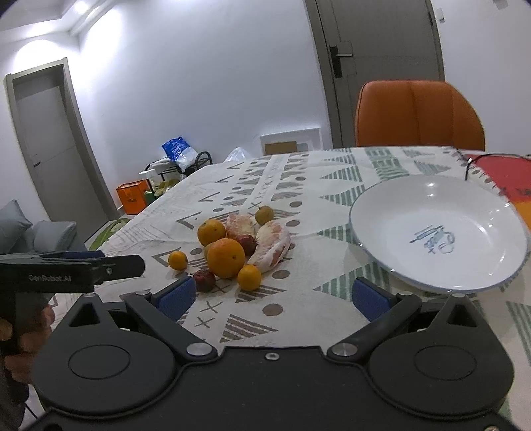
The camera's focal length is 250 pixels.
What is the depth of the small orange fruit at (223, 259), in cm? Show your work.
True size ≈ 4.3 cm
Opposite edges: (214, 273), (236, 241)
Size in the image = sqrt((236 - 214)^2 + (273 - 241)^2) = 39 px
Depth = focal length * true size / size in the image = 250 * 4.3 / 39 = 27.6 cm
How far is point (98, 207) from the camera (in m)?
2.362
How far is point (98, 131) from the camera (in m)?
2.167
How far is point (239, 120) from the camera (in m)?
1.807
